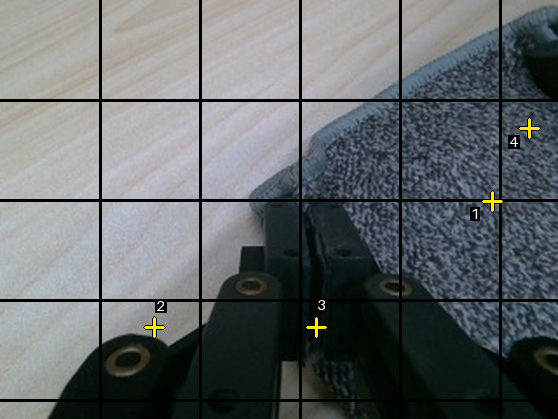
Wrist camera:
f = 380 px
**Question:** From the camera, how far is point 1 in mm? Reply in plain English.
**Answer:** 102 millimetres.

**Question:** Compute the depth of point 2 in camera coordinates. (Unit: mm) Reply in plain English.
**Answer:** Estimated at 105 millimetres.

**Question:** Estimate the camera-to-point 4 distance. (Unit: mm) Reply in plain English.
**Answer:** About 115 millimetres from the camera.

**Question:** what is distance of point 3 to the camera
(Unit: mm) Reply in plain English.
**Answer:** Maybe 84 millimetres.

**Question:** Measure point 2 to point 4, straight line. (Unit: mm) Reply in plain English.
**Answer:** ~125 millimetres

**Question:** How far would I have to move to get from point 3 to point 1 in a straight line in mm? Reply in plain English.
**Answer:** ~59 millimetres

